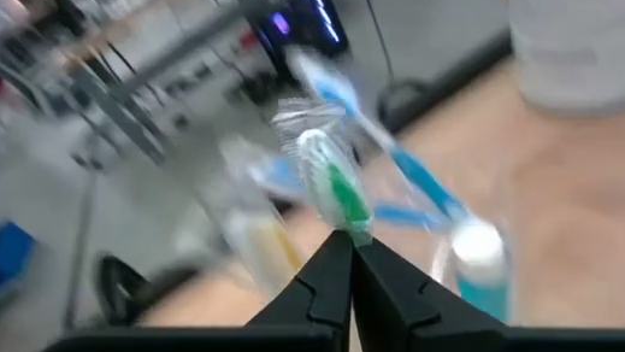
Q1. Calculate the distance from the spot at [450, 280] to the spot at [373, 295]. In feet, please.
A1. 0.7

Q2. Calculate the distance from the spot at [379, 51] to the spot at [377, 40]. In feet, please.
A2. 0.5

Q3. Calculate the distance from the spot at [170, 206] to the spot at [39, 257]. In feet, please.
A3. 3.4

